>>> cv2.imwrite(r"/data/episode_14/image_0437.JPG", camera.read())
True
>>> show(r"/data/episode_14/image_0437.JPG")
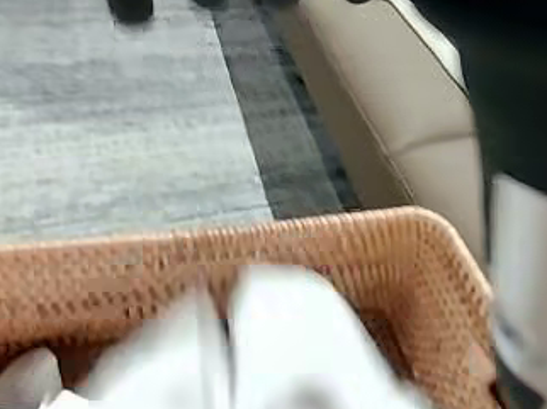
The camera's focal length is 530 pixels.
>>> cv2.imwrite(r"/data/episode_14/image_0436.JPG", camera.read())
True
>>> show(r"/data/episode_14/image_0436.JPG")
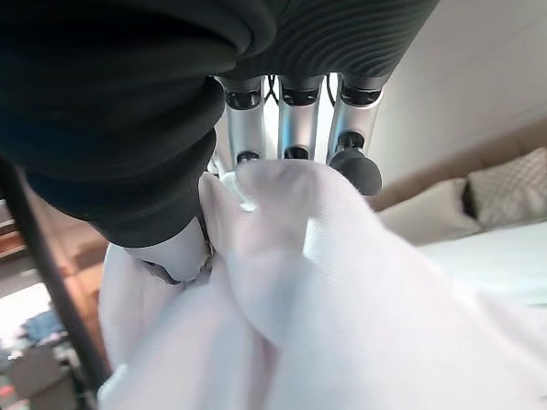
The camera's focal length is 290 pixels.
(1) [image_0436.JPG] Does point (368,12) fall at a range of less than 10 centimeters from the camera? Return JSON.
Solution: {"estimate": true}
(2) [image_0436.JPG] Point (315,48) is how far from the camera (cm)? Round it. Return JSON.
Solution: {"estimate_cm": 9}
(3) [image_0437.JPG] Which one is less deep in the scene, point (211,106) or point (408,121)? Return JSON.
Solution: {"estimate": "point (408,121)"}
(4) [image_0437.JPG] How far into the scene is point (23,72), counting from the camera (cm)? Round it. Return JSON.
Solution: {"estimate_cm": 79}
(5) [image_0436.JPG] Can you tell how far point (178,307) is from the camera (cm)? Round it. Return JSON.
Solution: {"estimate_cm": 10}
